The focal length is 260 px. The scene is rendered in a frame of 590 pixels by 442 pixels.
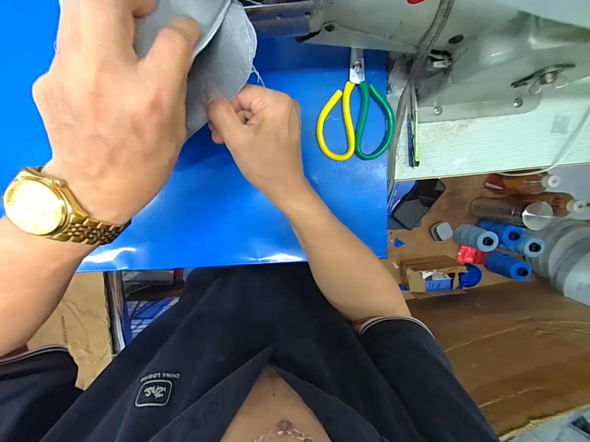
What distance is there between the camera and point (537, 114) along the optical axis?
38.0cm

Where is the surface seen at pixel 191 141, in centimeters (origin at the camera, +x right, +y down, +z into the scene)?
(-15.3, -11.8, 38.0)

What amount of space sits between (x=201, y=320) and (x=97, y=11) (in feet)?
0.94

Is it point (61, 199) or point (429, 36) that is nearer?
point (61, 199)

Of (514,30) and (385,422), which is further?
(514,30)

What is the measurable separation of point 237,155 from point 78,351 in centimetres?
66.1

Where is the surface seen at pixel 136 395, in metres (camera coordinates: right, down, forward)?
(-0.126, 0.139, 0.204)

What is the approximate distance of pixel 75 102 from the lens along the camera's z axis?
0.14 m

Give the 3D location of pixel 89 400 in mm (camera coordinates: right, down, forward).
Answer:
(-167, 146, 209)

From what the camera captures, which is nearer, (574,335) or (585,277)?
(574,335)

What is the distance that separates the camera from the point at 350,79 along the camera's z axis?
35.5 centimetres

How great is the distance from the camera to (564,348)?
48.2cm

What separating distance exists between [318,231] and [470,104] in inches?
11.58

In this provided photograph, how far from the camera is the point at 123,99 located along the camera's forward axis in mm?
141

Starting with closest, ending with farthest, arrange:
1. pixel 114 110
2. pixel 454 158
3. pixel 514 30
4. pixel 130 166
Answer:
1. pixel 114 110
2. pixel 130 166
3. pixel 514 30
4. pixel 454 158

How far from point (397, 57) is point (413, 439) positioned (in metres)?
0.43

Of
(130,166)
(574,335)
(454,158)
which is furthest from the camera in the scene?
(574,335)

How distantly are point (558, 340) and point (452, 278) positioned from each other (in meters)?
0.27

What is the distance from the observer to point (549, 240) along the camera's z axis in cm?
76.5

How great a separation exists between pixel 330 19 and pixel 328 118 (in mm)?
143

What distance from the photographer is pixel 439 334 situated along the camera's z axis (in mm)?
683

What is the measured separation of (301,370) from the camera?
0.23 meters

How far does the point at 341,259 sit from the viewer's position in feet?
0.98
